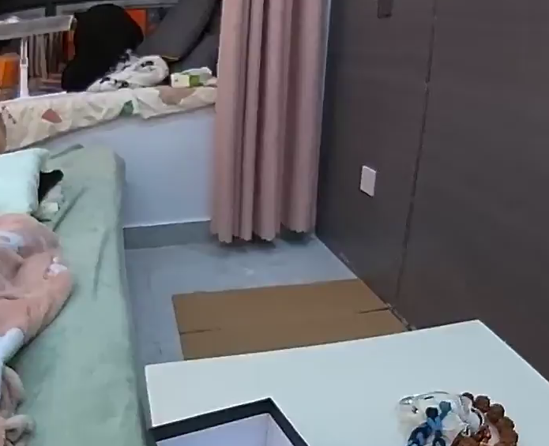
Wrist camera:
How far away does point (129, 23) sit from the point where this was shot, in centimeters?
Around 216.5 centimeters.
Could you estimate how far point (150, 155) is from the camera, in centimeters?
Around 185.8 centimeters.
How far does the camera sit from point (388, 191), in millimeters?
Around 1530 millimeters.
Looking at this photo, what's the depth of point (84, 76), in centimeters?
Around 187.6 centimeters.
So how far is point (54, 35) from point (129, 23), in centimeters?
Around 41.6 centimeters.
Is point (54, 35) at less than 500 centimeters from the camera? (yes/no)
Yes.
